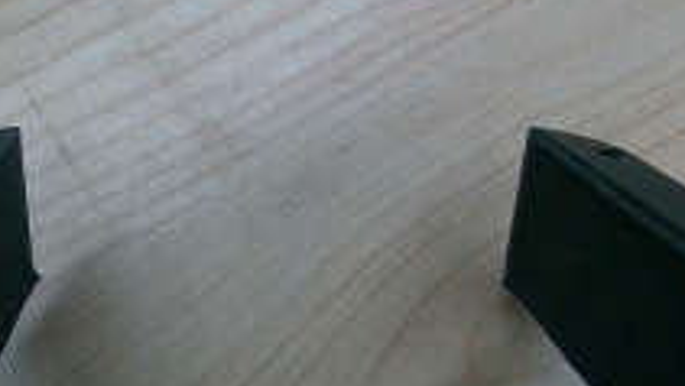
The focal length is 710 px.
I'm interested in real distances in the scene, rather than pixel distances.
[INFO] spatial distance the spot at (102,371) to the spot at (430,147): 0.064 m.
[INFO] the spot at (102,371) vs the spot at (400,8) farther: The spot at (400,8).
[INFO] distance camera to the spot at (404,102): 0.124 m.
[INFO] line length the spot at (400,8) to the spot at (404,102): 0.020 m.
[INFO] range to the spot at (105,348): 0.103 m.
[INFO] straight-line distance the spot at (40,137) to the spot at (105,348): 0.038 m.
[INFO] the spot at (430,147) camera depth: 0.121 m.
